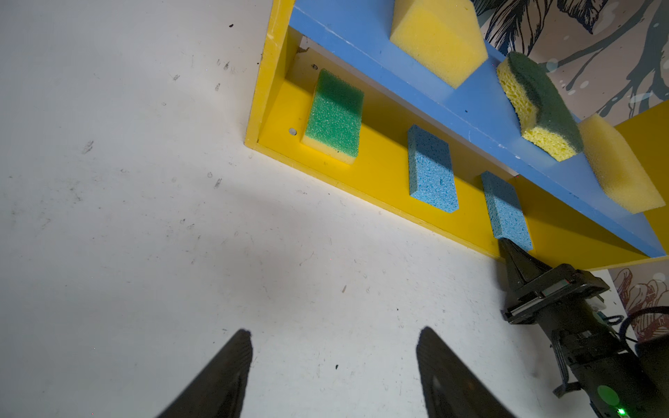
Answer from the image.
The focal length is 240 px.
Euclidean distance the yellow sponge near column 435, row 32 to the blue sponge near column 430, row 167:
0.200 m
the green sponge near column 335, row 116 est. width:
0.067 m
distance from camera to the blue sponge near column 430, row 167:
0.342 m
